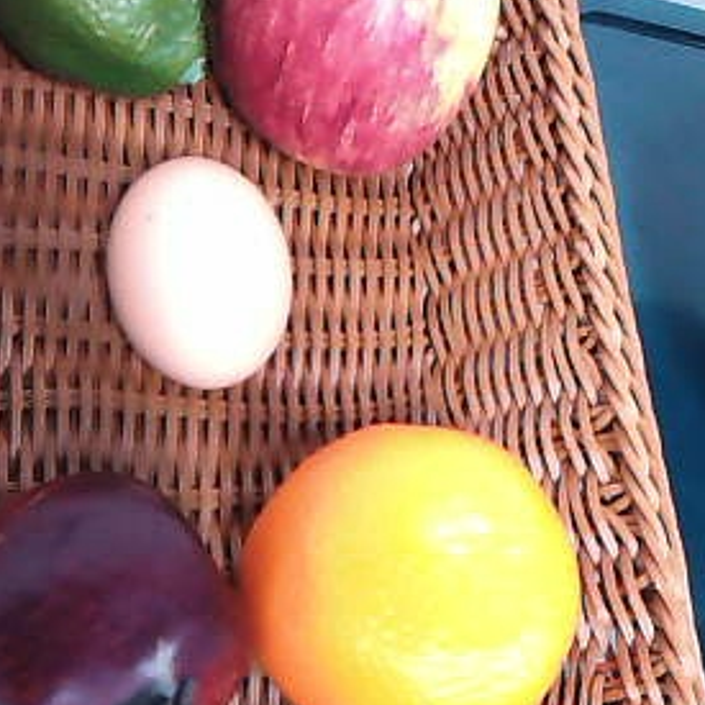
### In the actual world, the orange fruit at x=406, y=570 is how far from the egg at x=196, y=244 in millimeters? Roughly is fine. Return JSON.
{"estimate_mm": 93}

### 60 millimetres: is the egg at x=196, y=244 wider than that? Return JSON.
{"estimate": false}

